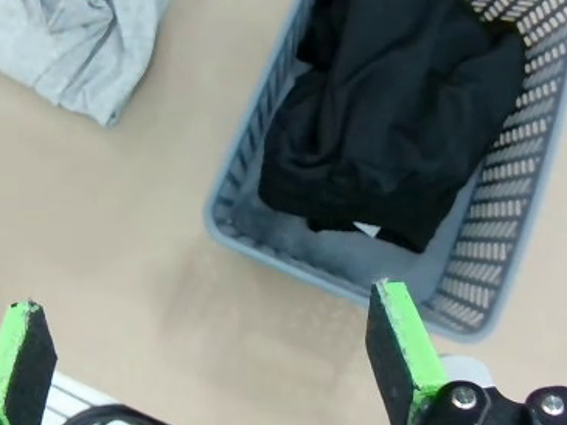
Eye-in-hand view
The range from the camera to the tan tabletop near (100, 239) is 493 mm.
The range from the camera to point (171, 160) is 499 mm.
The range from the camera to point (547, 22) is 451 mm.
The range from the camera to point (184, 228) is 498 mm.
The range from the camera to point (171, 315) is 494 mm.
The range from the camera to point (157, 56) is 503 mm.
